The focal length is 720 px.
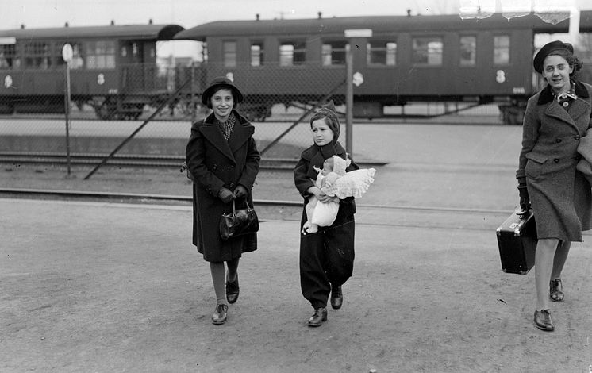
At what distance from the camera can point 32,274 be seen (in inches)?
249

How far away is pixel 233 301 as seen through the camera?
5.45 meters

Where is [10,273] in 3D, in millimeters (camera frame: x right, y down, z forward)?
(-2515, 766, 6352)

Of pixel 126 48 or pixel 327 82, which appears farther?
pixel 126 48

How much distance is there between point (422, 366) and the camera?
13.5ft

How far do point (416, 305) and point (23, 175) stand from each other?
1064 centimetres

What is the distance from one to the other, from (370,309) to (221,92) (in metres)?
1.90

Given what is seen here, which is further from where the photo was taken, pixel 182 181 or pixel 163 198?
pixel 182 181

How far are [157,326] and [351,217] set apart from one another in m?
1.51

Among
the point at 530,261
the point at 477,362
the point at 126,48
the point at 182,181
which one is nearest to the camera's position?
the point at 477,362

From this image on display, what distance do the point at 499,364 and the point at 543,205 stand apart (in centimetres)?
119

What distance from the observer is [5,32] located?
29.5 meters

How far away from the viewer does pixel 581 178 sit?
4836mm

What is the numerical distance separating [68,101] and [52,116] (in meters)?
16.5

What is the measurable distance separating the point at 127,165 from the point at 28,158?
312 centimetres

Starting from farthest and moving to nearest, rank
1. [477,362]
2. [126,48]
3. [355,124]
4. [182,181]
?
[126,48] → [355,124] → [182,181] → [477,362]

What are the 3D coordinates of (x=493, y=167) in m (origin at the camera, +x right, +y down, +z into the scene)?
(3.77, -0.37, 13.77)

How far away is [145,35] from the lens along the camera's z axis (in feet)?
89.8

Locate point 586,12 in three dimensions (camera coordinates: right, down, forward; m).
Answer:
(9.63, -5.77, 23.86)

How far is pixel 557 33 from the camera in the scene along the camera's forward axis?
961 inches

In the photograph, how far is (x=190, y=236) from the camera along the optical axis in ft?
26.3

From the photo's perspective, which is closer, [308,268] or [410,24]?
[308,268]

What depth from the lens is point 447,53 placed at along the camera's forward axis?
899 inches
